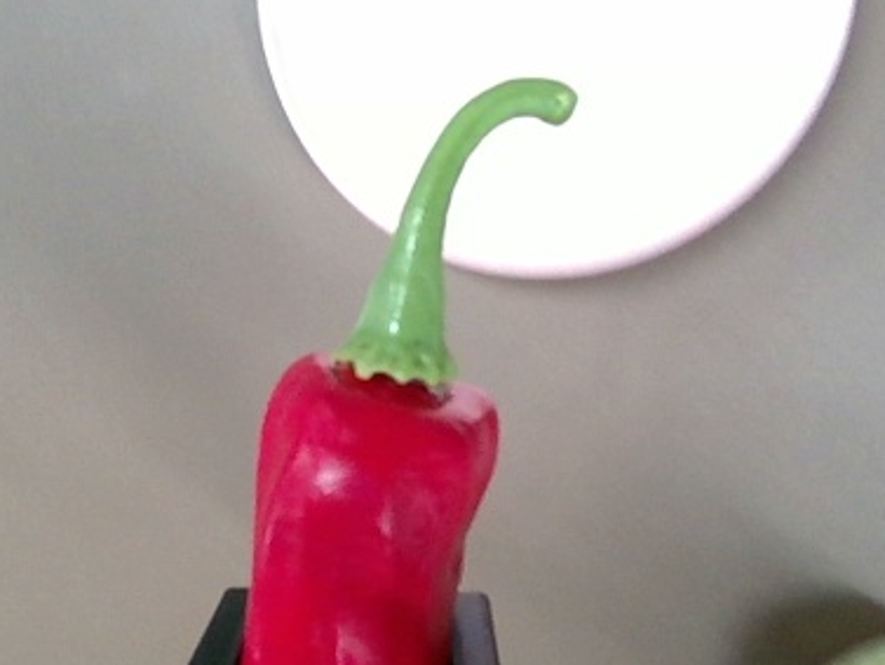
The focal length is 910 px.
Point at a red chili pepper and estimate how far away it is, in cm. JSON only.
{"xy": [355, 583], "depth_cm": 11.6}
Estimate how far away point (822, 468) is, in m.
0.323
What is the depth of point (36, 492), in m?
0.392
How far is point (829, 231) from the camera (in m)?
0.314
